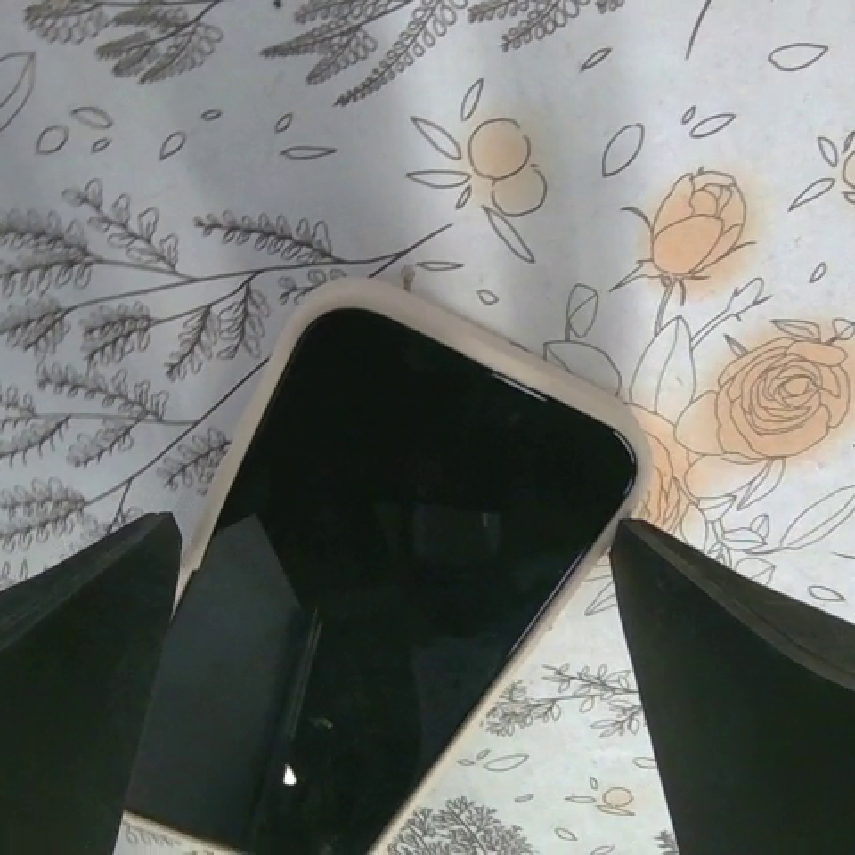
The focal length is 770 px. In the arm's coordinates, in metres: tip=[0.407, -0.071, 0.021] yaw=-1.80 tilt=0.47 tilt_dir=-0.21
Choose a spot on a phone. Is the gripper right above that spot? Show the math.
Phone: pixel (435, 467)
Spot straight below the gripper: (399, 523)
Offset right in the picture ≈ 0.007 m
Offset up in the picture ≈ 0.012 m
Picture right, in the arm's axes = (cos(yaw), sin(yaw)) = (cos(-1.80), sin(-1.80)) = (-0.227, -0.974)
Picture up, in the arm's axes = (-sin(yaw), cos(yaw)) = (0.974, -0.227)
Move = offset right × picture right + offset up × picture up = 0.007 × (-0.227, -0.974) + 0.012 × (0.974, -0.227) = (0.010, -0.010) m
Goal = tip + move = (0.407, -0.071) + (0.010, -0.010) = (0.417, -0.081) m
Length of the move = √(0.010² + (-0.010)²) = 0.014 m
Lined up (within 0.02 m)? 0.014 < 0.02, so yes
